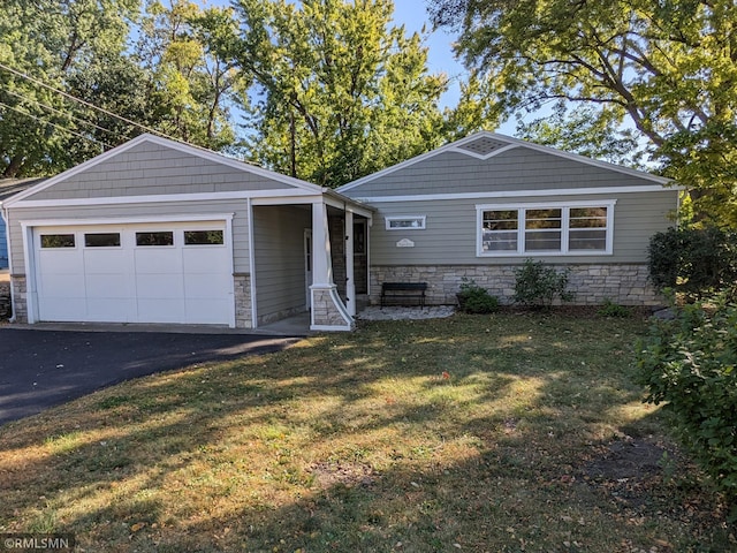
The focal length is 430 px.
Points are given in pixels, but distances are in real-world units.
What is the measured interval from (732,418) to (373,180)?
1008cm

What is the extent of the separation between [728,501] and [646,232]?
9227 millimetres

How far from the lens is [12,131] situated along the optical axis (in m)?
17.3

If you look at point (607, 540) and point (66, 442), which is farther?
point (66, 442)

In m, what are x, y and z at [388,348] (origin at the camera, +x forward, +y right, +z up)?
(6.82, 0.32, -1.15)

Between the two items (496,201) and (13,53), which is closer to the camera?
(496,201)

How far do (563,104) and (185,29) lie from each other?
19.6 m

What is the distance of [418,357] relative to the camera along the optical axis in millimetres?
6238

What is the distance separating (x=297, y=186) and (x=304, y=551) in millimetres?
6792

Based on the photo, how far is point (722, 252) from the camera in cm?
838

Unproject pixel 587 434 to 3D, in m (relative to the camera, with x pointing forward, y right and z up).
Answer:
(3.62, 1.86, -1.35)

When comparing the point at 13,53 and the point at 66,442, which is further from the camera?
the point at 13,53

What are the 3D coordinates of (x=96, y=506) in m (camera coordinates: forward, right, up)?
(2.63, -1.68, -1.42)

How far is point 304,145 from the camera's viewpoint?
19.3m

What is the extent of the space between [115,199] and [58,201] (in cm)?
148

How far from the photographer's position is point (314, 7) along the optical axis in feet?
57.7

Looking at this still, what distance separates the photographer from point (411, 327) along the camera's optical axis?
28.1ft

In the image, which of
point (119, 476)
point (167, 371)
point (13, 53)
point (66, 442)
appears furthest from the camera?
point (13, 53)

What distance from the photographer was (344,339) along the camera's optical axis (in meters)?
7.52

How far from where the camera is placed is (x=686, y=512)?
250 cm

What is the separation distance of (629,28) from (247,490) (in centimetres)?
1408

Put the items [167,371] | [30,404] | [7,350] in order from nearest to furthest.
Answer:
[30,404]
[167,371]
[7,350]

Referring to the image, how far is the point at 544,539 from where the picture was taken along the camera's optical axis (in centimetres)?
230
